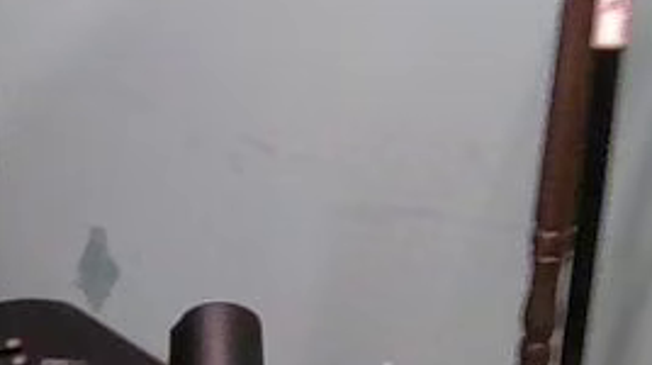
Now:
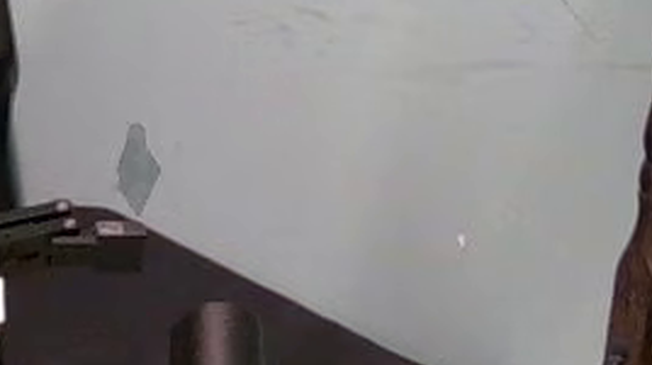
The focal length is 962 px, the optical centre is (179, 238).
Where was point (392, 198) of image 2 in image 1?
[328, 322]
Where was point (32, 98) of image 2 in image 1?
[2, 190]
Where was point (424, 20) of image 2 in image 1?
[359, 165]
